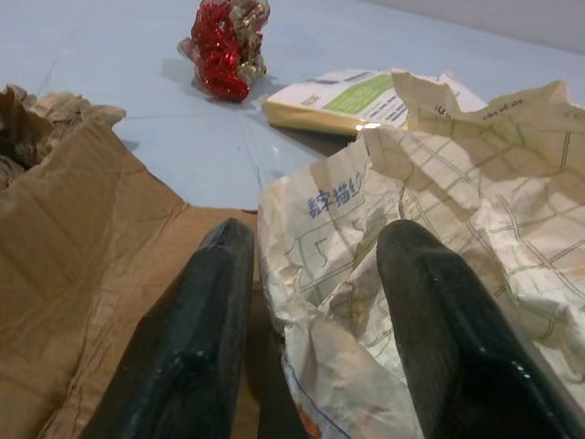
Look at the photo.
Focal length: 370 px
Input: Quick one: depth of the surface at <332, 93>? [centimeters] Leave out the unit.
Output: 21.8
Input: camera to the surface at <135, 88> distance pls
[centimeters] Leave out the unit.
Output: 22.5
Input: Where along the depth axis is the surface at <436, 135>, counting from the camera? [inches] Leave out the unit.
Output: 5.8
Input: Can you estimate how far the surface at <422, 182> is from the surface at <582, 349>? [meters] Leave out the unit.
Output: 0.076
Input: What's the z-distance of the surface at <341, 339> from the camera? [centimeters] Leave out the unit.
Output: 8.8
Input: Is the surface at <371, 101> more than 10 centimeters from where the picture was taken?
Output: Yes.
